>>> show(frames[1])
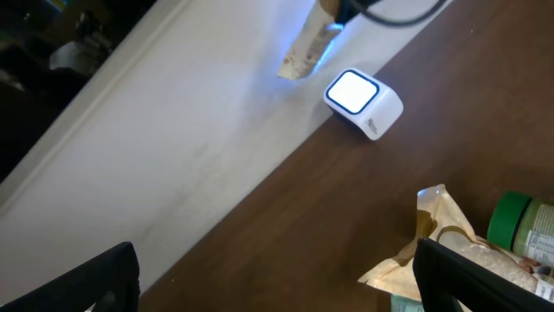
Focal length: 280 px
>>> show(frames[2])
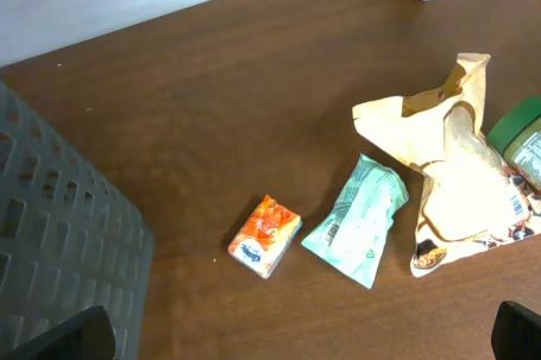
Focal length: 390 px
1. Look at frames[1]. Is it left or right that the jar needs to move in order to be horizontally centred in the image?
left
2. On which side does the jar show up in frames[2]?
right
